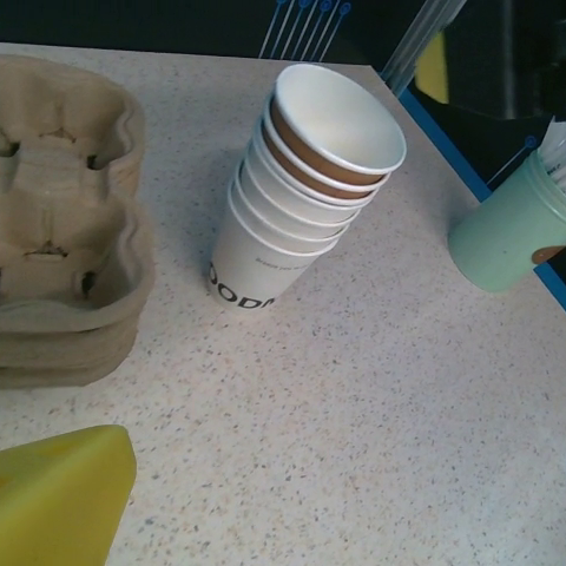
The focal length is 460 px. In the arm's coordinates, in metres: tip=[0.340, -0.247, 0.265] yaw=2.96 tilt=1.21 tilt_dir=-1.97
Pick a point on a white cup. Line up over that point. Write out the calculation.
White cup: pixel (252, 270)
Where the gripper would land: below the image
Error right in the image ≈ 0.017 m
Error up in the image ≈ 0.190 m
Image right, in the arm's axes = (cos(yaw), sin(yaw)) = (cos(2.96), sin(2.96)) = (-0.984, 0.181)
Image up, in the arm's axes = (-sin(yaw), cos(yaw)) = (-0.181, -0.984)
Move = error right × image right + error up × image up = 0.017 × (-0.984, 0.181) + 0.190 × (-0.181, -0.984) = (-0.051, -0.184) m
New position = tip + move = (0.340, -0.247) + (-0.051, -0.184) = (0.289, -0.431) m
Distance to move = √((-0.051)² + (-0.184)²) = 0.191 m
Lined up before moving (within 0.02 m)? 0.191 ≥ 0.02, so no
